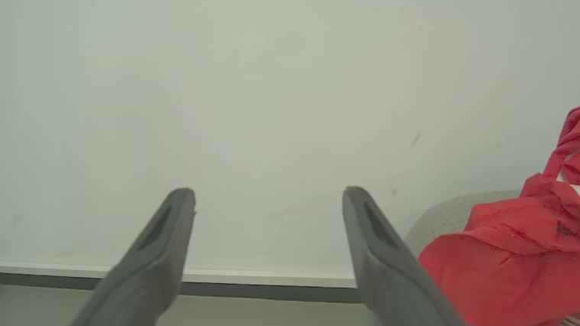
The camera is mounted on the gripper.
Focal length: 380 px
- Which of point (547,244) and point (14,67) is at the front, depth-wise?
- point (547,244)
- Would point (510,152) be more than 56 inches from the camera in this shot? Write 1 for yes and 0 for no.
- 0
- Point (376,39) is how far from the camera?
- 21.6 inches
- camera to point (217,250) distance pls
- 29.4 inches
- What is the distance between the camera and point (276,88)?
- 23.4 inches
